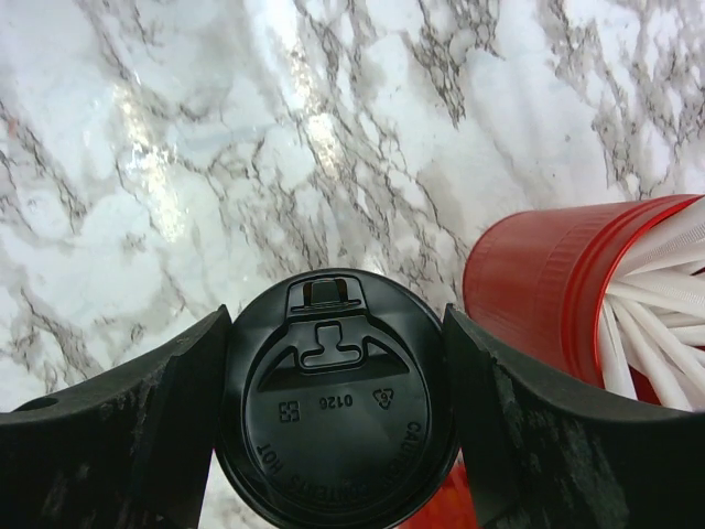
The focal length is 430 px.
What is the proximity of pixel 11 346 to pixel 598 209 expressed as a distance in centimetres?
36.8

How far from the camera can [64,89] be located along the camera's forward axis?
28.0 cm

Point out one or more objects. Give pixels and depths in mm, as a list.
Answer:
- takeout coffee [329, 430]: 126 mm

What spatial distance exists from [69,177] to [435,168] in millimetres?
247

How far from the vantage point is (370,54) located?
0.960 ft

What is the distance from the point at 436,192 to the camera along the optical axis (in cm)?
30.3

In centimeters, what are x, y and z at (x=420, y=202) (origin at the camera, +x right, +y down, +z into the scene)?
(4.5, -4.5, 30.3)

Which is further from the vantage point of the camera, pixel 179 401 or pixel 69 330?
pixel 69 330

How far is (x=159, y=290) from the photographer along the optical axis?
294 mm

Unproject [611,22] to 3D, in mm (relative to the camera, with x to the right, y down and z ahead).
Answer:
(182, -173, 303)

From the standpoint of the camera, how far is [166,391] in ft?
0.31

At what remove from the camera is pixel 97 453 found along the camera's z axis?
0.07m

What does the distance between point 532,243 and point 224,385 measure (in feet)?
0.56

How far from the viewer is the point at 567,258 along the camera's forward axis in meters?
0.19

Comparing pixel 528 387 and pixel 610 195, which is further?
pixel 610 195

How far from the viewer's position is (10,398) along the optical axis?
29.2cm

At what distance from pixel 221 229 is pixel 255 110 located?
83mm

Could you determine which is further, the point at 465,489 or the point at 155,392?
the point at 465,489
